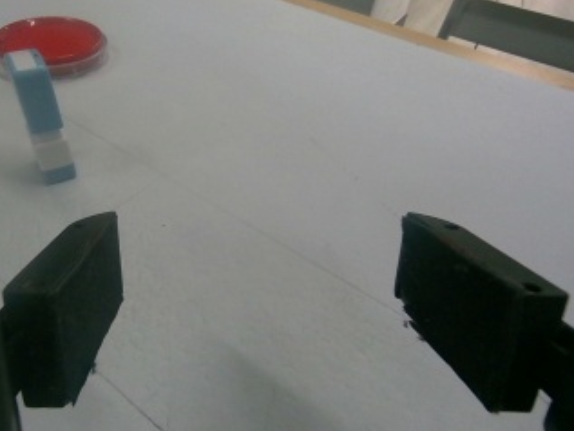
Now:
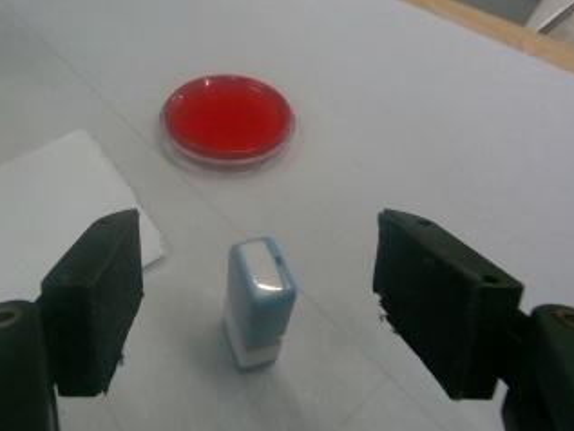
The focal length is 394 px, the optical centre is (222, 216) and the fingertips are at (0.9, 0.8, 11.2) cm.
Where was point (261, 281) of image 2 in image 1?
[21, 65]
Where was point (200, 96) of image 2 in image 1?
[25, 31]
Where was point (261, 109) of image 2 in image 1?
[79, 35]
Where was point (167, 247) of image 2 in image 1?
out of view
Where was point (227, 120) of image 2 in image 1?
[48, 43]
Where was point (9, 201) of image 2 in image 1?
out of view
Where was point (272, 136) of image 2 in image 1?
[87, 49]
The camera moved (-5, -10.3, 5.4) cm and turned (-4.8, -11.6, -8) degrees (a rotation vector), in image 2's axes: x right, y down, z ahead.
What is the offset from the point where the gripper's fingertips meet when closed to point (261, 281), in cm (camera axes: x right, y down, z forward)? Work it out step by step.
Match in image 1: (21, 65)
Lens distortion: small
Corrected for the turn = (21, 65) rotated by (4.8, 11.6, 8) degrees = (131, 18)
Disparity in y = 18 - 281 = -263 px
Pixels from centre = 18 - 216 = -198 px
Depth = (focal length * move down - pixels from centre * move ahead) / disparity = (394 * (-10.3) - (-198) * 5.4) / (-263) = (-4058.2 - (-1069.2)) / (-263) = -2989 / (-263) = 11.4 cm
Right of the camera = (x - centre x) * depth / focal length = (261 - 222) * 11.4 / 394 = 1.1 cm
Down from the camera = (y - centre y) * depth / focal length = (281 - 216) * 11.4 / 394 = 1.9 cm
Offset = (right, down, depth) - fingertips = (1.1, 1.9, 11.4) - (0.9, 0.8, 11.2) = (0.2, 1.1, 0.2) cm
Would the fingertips close on that exact spot? maybe
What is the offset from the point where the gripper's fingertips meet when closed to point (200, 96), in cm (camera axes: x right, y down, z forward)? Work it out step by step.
Match in image 1: (25, 31)
Lens distortion: small
Corrected for the turn = (25, 31) rotated by (4.8, 11.6, 8) degrees = (138, -16)
Disparity in y = -16 - 96 = -112 px
Pixels from centre = -16 - 216 = -232 px
Depth = (focal length * move down - pixels from centre * move ahead) / disparity = (394 * (-10.3) - (-232) * 5.4) / (-112) = (-4058.2 - (-1252.8)) / (-112) = -2805.4 / (-112) = 25.0 cm
Right of the camera = (x - centre x) * depth / focal length = (200 - 222) * 25.0 / 394 = -1.4 cm
Down from the camera = (y - centre y) * depth / focal length = (96 - 216) * 25.0 / 394 = -7.6 cm
Offset = (right, down, depth) - fingertips = (-1.4, -7.6, 25.0) - (0.9, 0.8, 11.2) = (-2.3, -8.4, 13.8) cm
Would the fingertips close on that exact spot? no
